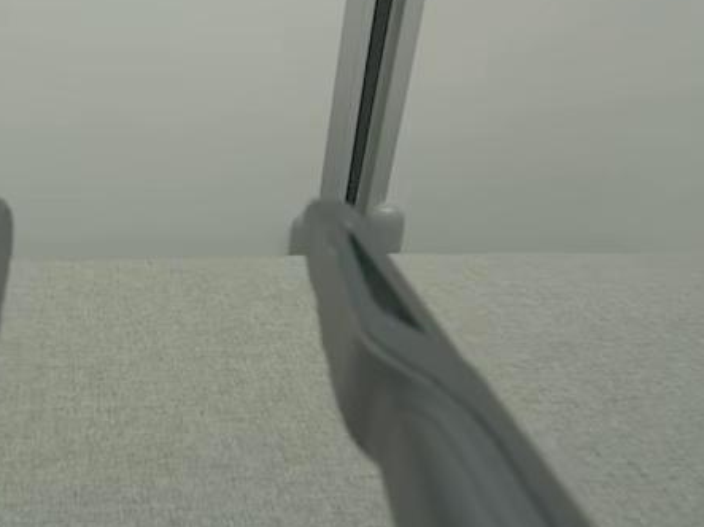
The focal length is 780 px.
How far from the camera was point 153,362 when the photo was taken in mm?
345

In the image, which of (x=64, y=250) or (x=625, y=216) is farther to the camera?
(x=625, y=216)

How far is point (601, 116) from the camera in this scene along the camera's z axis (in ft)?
2.885

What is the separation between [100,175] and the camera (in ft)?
2.339

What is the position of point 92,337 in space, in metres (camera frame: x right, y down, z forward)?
(-0.121, 0.036, 0.356)

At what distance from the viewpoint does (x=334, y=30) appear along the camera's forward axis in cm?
72.5

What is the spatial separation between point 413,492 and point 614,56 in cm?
84.5

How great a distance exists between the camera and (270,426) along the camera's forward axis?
12.61 inches

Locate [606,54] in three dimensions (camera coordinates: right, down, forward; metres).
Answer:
(0.253, -0.215, 0.842)

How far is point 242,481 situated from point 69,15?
492 millimetres

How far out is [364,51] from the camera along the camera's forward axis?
0.752 meters

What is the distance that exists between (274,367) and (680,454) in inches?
6.43

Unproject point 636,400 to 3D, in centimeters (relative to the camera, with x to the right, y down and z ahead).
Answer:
(11.8, 5.7, 37.6)

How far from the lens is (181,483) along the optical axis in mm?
284

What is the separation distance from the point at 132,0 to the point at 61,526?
1.666ft

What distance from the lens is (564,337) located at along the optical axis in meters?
0.415

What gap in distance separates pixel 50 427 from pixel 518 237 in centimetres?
71.0

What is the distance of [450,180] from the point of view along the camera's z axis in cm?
87.0

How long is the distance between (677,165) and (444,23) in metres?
0.337
